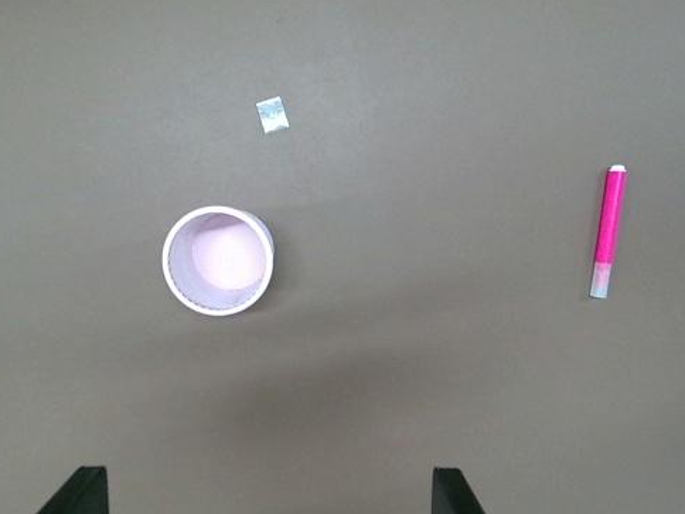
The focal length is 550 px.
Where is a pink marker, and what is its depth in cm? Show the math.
Position in the image: (607, 237)
Endpoints: (599, 298), (618, 165)
Span in the image = sqrt((618 - 599)**2 + (298 - 165)**2) = 134 px
True span ~ 13.2 cm
Depth = focal length * true span / span in the image = 550 * 13.2 / 134 = 54.2 cm
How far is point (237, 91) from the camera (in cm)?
51.8
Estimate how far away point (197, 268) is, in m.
0.534
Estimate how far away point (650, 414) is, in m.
0.574
